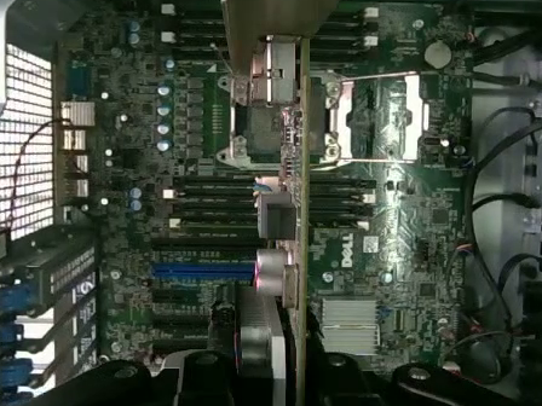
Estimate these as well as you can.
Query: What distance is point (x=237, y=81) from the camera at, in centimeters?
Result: about 35.1cm
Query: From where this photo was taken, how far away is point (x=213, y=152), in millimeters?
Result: about 360mm
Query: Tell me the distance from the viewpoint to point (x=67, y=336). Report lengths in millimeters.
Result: about 305mm
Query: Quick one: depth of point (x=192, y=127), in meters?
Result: about 0.352m
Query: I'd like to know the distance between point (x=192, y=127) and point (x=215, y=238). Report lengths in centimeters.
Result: about 8.7cm
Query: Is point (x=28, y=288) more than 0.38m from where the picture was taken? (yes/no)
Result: no
